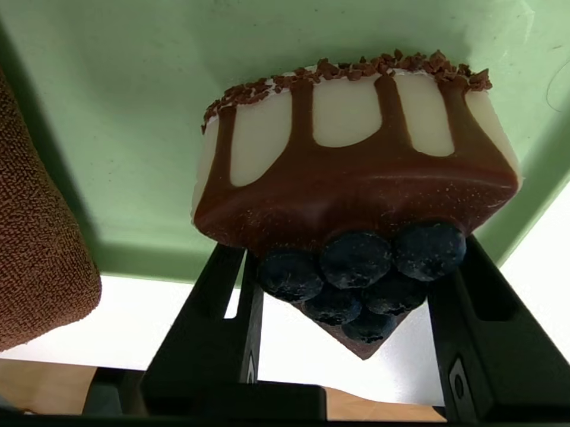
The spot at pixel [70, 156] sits 138 mm from the camera.
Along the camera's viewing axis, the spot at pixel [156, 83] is 117 mm out.
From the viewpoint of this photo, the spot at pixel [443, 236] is 89 mm away.
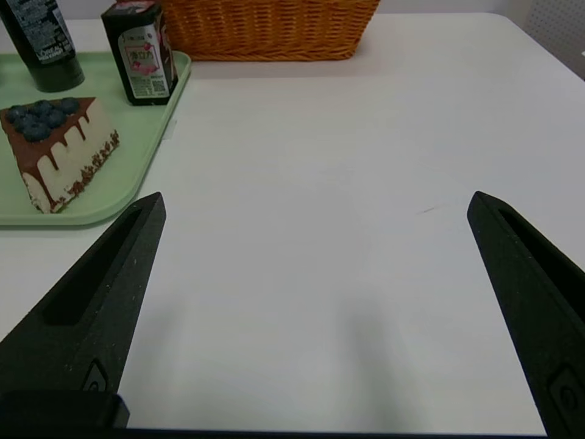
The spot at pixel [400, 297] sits 206 mm from the camera.
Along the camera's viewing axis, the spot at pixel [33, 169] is 229 mm out.
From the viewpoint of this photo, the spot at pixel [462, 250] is 230 mm away.
